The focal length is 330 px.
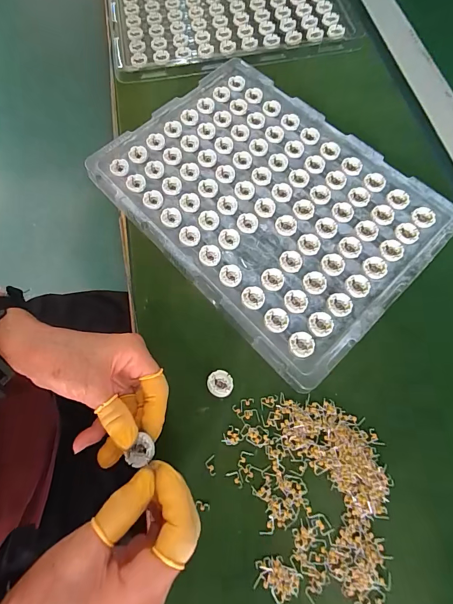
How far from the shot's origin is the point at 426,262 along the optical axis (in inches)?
13.58

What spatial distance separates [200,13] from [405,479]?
615mm

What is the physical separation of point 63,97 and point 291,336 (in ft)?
5.577

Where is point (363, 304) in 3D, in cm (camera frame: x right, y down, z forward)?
(13.2, -0.1, 33.9)

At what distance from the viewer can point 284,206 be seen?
364 mm

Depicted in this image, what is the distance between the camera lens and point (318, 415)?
0.319 metres

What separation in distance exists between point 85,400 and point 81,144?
148.0 centimetres

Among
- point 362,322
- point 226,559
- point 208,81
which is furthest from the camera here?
point 208,81

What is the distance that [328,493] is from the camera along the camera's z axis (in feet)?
1.003

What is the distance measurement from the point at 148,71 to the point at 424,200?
38.2 centimetres

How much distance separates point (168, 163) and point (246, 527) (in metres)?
0.363

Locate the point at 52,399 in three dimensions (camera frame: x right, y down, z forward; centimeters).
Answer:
(-21.3, 11.4, 40.9)

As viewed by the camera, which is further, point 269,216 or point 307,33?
point 307,33

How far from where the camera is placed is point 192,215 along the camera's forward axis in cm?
35.7

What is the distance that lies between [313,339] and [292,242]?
102mm

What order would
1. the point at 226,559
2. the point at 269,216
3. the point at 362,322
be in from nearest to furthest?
the point at 226,559 < the point at 362,322 < the point at 269,216

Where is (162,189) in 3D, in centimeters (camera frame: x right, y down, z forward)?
(-7.4, -13.2, 36.4)

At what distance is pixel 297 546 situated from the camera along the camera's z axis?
11.62 inches

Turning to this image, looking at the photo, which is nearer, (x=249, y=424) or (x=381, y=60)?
(x=249, y=424)

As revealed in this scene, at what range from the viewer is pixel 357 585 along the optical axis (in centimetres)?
29.0

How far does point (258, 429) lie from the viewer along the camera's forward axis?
1.035 feet

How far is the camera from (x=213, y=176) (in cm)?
36.9

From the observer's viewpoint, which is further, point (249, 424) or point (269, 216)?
point (269, 216)
